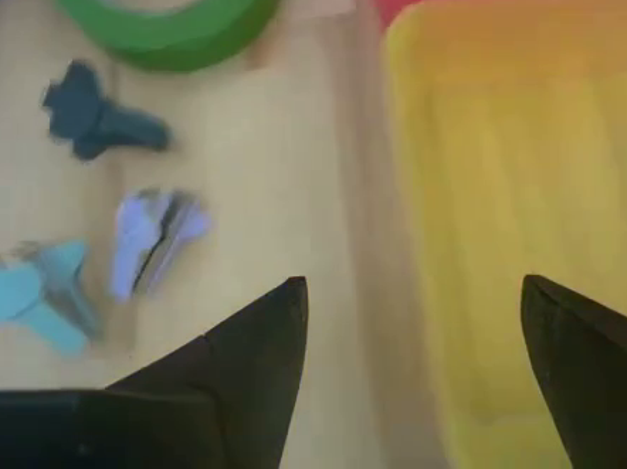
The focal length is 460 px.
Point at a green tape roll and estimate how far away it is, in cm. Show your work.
Position in the image: (182, 38)
Edge pixels: (70, 14), (273, 14)
Size in pixels = 273 − 70 = 203 px
Actual size ≈ 10.0 cm
Distance = focal length × actual size ÷ size in pixels = 460 × 10.0 ÷ 203 = 22.7 cm
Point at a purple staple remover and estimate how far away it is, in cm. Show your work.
Position in the image: (162, 220)
Edge pixels: (112, 271), (185, 193)
Size in pixels = √((185 − 112)² + (271 − 193)²) = 107 px
Actual size ≈ 5.1 cm
Distance = focal length × actual size ÷ size in pixels = 460 × 5.1 ÷ 107 = 21.9 cm
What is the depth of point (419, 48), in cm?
19.6
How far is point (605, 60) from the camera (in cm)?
23.9
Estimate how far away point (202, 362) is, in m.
0.063
